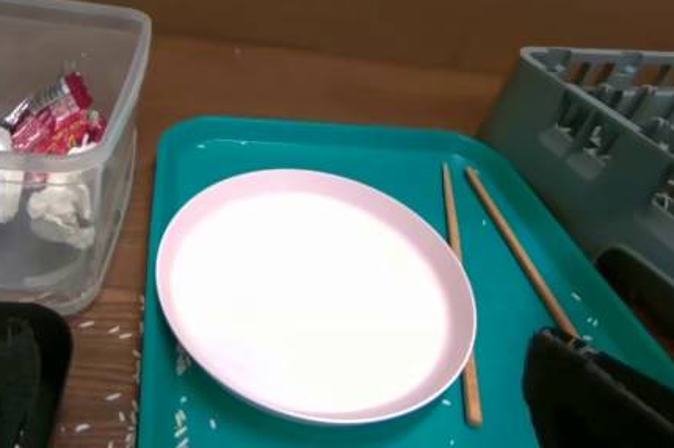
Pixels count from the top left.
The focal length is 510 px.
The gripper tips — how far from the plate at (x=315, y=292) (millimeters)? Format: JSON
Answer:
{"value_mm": 219}
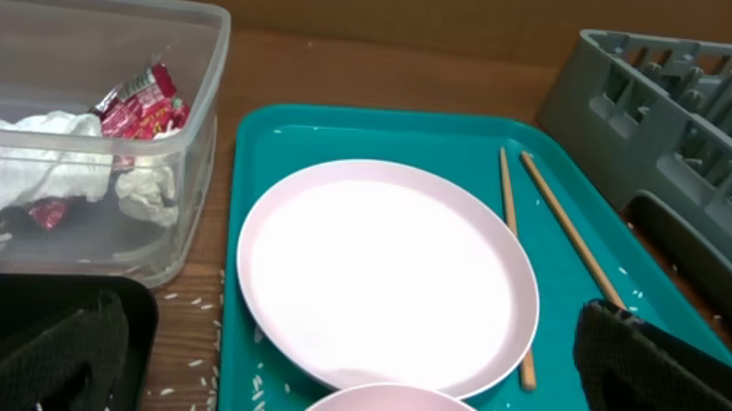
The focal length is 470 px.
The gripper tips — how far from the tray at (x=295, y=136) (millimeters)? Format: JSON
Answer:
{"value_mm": 327}
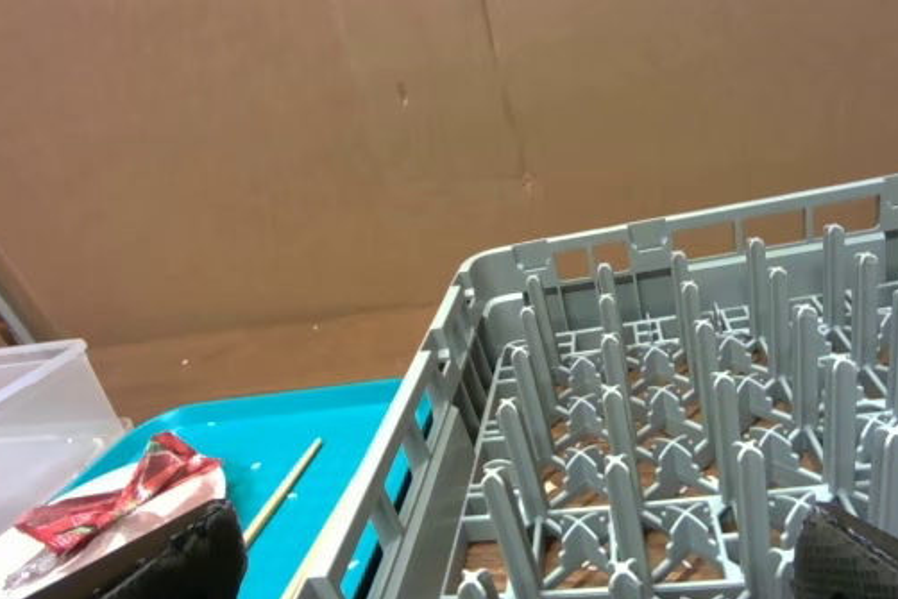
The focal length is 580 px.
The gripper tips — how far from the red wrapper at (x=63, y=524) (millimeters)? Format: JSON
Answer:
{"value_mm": 346}
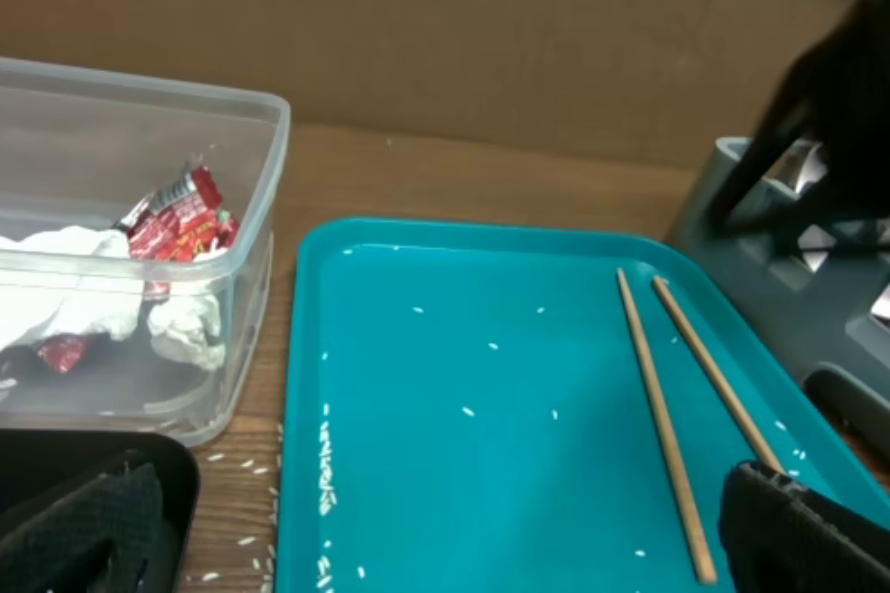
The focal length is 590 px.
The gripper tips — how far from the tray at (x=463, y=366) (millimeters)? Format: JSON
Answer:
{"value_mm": 249}
